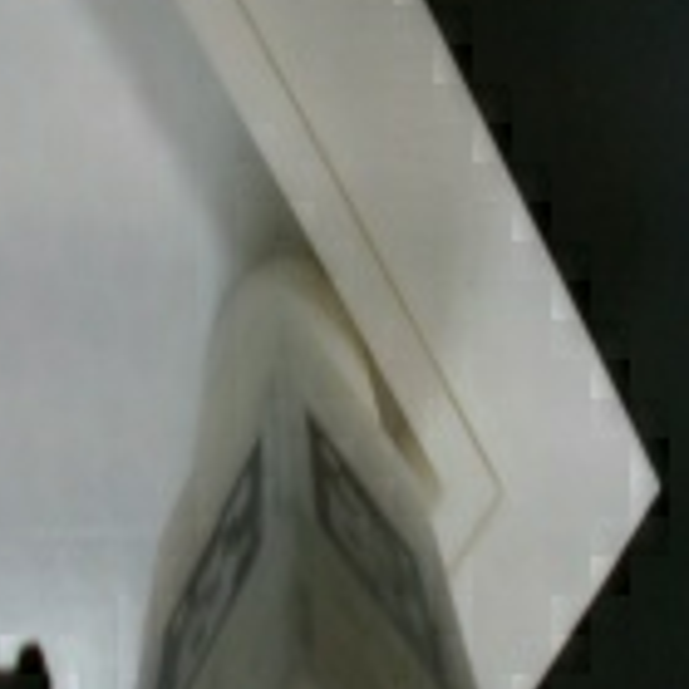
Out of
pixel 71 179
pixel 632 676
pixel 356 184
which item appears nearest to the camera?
pixel 356 184

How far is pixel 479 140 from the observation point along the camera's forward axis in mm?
127

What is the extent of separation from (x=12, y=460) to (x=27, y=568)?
0.013 meters

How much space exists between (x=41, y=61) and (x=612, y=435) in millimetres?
110

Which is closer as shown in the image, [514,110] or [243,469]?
[243,469]

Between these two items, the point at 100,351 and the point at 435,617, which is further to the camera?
the point at 100,351

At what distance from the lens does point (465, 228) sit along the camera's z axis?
0.129m

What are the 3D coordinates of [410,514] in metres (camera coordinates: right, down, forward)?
(0.010, 0.014, 0.117)

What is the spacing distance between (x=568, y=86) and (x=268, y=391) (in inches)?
3.18

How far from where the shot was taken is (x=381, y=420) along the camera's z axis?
134 mm

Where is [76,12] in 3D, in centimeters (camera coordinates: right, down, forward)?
(-4.9, -3.4, 14.1)

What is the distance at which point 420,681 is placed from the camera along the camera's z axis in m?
0.085

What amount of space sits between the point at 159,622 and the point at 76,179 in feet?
0.205

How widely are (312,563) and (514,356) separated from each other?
0.220 feet

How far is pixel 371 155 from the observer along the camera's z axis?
12.5cm

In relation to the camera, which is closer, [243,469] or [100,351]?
[243,469]

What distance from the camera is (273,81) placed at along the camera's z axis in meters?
0.121

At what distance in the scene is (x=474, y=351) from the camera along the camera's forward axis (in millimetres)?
133

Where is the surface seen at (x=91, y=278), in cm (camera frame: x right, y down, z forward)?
(-4.9, -0.7, 14.9)

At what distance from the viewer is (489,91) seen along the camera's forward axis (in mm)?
153

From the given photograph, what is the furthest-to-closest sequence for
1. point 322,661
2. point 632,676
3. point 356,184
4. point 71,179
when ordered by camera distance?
point 632,676 → point 71,179 → point 356,184 → point 322,661

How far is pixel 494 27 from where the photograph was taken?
15.1 cm
